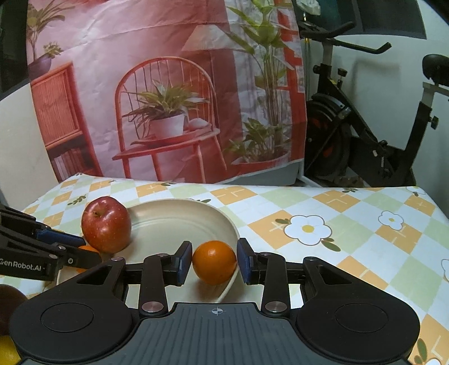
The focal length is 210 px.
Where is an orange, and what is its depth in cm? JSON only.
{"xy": [214, 261], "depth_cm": 13.0}
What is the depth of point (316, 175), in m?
1.16
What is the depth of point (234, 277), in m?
0.14
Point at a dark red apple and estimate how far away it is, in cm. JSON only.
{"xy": [105, 219], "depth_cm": 19.7}
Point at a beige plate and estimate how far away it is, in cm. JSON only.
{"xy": [162, 223], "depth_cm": 25.7}
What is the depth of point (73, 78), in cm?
55.8
